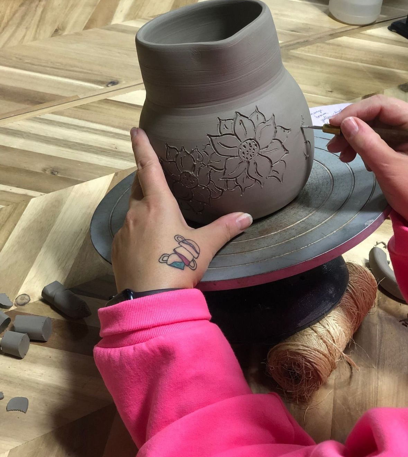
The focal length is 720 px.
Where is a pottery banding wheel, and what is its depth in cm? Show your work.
Location: (284, 230)
Opposite edges: (99, 253), (387, 209)
Size in the image = sqrt((387 - 99)^2 + (253 - 209)^2) = 291 px
Actual size: about 24.8 cm
Depth = focal length * actual size / size in the image = 720 * 24.8 / 291 = 61.4 cm
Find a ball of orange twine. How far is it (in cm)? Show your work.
Location: (322, 340)
Opposite edges: (283, 388), (373, 276)
Size in the image = sqrt((373 - 283)^2 + (388 - 276)^2) = 144 px
Actual size: about 13.5 cm
Depth = focal length * actual size / size in the image = 720 * 13.5 / 144 = 67.5 cm
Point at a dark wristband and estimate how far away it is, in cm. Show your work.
Location: (134, 295)
Opposite edges: (107, 302), (179, 289)
Size in the image = sqrt((179 - 107)^2 + (302 - 289)^2) = 73 px
Actual size: about 5.8 cm
Depth = focal length * actual size / size in the image = 720 * 5.8 / 73 = 57.2 cm
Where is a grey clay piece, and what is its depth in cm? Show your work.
Location: (383, 272)
Opposite edges: (371, 249), (404, 300)
Size in the image = sqrt((404 - 371)^2 + (300 - 249)^2) = 61 px
Actual size: about 6.5 cm
Depth = focal length * actual size / size in the image = 720 * 6.5 / 61 = 76.7 cm
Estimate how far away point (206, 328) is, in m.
0.554
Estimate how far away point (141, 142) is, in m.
0.611
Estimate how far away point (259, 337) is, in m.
0.692
